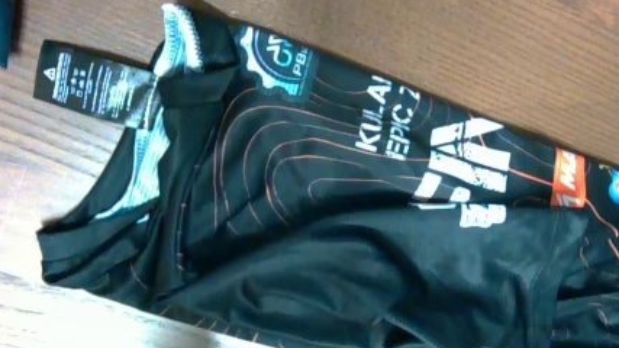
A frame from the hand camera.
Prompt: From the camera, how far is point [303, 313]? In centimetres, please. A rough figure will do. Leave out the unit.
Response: 28

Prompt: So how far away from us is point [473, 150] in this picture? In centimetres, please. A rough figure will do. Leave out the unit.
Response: 27

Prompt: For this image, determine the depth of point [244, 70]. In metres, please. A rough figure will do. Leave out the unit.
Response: 0.25

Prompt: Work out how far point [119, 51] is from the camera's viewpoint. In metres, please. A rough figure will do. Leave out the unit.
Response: 0.25

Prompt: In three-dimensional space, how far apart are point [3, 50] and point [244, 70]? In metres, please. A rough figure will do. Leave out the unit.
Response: 0.11

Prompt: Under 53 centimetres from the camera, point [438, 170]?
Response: Yes

